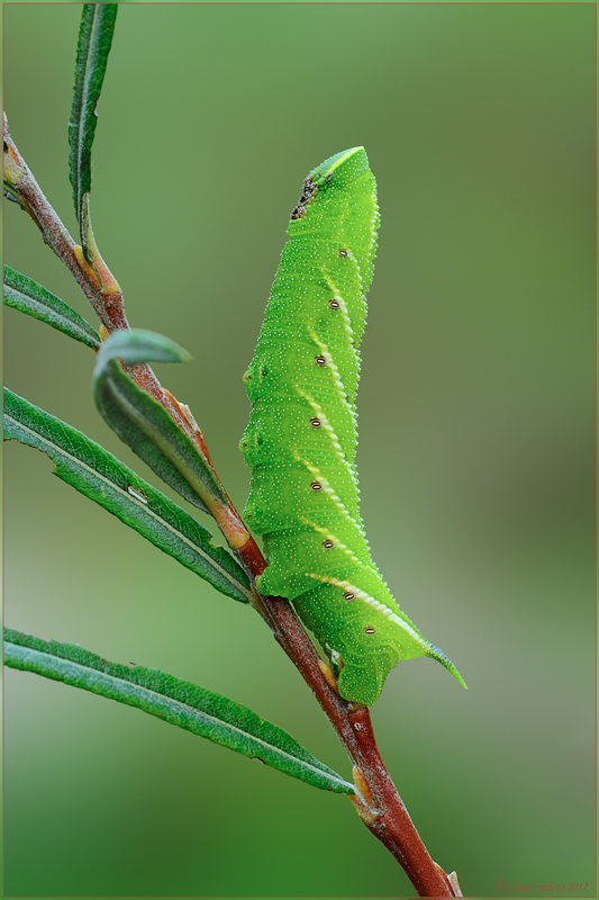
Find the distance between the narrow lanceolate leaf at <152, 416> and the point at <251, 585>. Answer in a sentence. The narrow lanceolate leaf at <152, 416> and the point at <251, 585> are 3.5 cm apart.
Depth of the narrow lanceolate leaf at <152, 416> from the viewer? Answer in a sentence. Measured from the camera, the narrow lanceolate leaf at <152, 416> is 12.8 cm away.
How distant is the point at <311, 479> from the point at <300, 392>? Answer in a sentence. distance from the point at <300, 392> to the point at <311, 479> is roughly 1.5 cm
